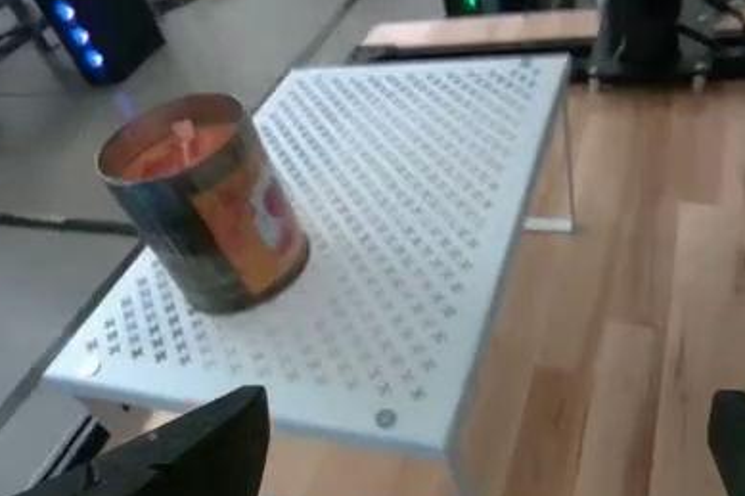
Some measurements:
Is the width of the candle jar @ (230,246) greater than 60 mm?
yes
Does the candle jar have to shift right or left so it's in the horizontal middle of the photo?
right
